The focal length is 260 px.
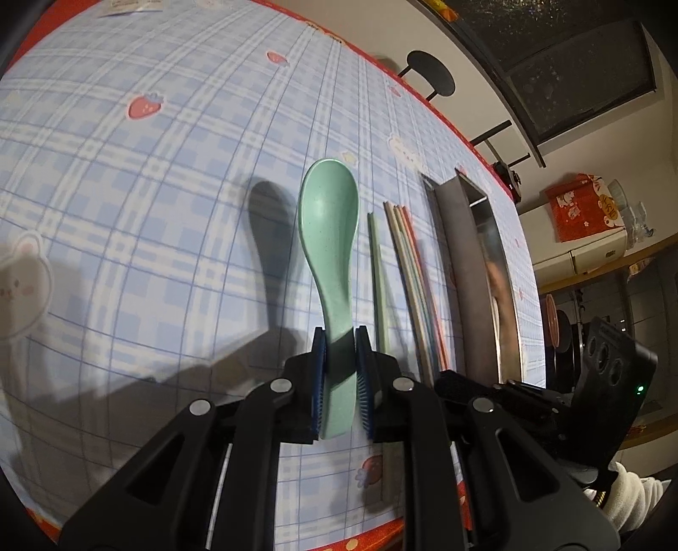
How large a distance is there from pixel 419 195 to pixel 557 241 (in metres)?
1.824

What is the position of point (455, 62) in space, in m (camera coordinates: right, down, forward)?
(0.543, -0.981, 0.832)

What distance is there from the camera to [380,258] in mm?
196

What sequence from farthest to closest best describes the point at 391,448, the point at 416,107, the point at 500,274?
the point at 416,107 → the point at 500,274 → the point at 391,448

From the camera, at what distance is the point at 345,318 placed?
0.120m

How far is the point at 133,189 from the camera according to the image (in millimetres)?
103

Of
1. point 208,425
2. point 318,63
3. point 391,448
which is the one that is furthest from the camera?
point 318,63

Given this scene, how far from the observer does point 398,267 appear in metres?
0.211

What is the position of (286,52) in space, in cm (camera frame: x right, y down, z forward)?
(-6.0, -25.2, 21.7)

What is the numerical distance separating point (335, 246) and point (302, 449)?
114mm

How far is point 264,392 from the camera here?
73 mm

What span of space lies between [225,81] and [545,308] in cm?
128.4

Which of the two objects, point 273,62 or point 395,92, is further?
point 395,92

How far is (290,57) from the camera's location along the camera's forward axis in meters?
0.217

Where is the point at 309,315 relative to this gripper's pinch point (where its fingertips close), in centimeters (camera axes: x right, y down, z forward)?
(-1.7, -1.0, 2.0)

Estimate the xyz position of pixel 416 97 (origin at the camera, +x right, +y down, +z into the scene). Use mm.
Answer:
(151, -340, 411)

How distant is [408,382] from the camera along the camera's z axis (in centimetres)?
7.9

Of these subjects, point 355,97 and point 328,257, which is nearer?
point 328,257

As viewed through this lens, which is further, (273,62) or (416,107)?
(416,107)

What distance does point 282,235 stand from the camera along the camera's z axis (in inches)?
6.08

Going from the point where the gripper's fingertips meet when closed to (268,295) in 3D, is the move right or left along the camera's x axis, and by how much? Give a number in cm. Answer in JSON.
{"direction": "left", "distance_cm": 3.8}

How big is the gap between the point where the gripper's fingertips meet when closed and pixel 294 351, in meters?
0.027

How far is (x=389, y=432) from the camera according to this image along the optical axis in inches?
2.58

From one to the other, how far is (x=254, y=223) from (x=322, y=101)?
166 mm

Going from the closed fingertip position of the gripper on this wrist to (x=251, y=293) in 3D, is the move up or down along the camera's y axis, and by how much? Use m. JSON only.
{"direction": "up", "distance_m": 0.023}

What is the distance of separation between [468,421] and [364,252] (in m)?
0.144
